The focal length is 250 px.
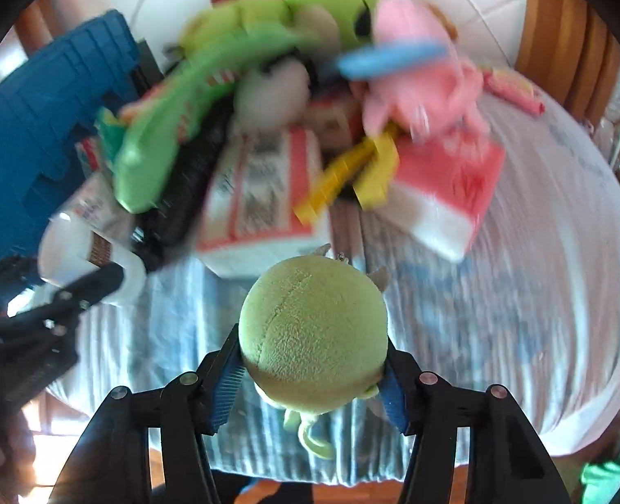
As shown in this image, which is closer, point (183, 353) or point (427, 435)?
point (427, 435)

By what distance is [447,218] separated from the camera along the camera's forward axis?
0.160 metres

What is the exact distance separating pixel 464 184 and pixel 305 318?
0.155m

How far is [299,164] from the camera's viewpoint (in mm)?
181

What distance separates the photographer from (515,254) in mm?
174

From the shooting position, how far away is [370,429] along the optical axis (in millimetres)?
137

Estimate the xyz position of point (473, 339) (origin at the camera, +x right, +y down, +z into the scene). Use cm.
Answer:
(12.3, 6.5, 15.2)

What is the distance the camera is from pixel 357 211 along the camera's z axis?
216 mm

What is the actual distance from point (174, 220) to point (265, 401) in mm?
170

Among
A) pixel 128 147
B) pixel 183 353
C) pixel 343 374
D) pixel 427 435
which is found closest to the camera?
pixel 427 435

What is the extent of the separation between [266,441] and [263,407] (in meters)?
0.027

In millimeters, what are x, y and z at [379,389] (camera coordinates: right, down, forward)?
(30, 59, 94)

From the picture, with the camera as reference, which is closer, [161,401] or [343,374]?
[161,401]

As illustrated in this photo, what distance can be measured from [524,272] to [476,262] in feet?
0.178

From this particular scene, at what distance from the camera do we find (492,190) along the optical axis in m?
0.158

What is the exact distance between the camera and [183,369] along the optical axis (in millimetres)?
176

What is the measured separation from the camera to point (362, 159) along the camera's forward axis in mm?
187

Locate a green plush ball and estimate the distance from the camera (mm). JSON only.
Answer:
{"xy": [314, 331], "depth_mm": 84}
